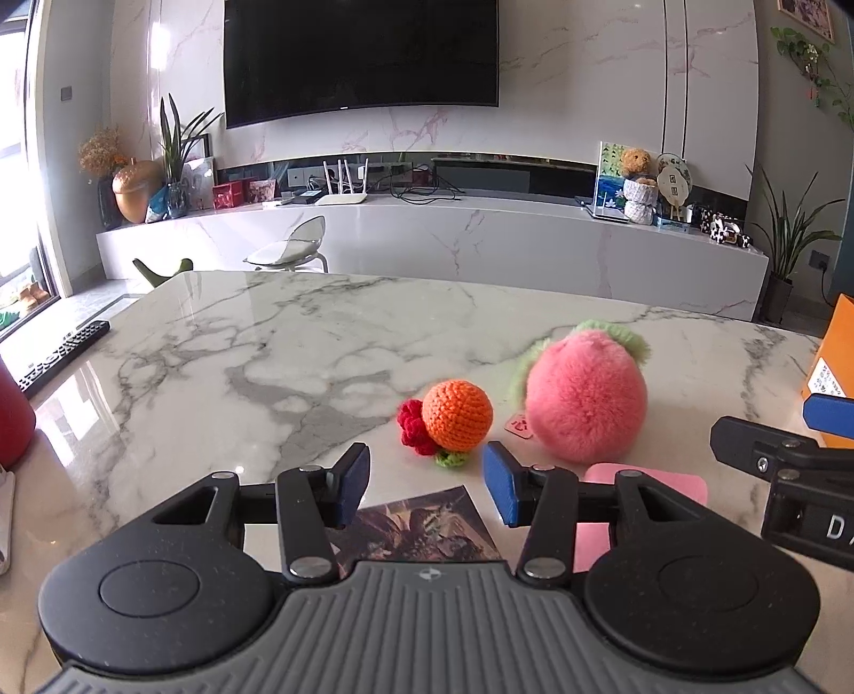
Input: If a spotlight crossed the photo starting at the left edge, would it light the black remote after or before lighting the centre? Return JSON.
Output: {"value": "before"}
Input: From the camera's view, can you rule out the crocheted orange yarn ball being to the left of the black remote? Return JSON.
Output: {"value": "yes"}
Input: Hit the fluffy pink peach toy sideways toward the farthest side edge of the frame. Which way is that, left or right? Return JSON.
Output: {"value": "left"}
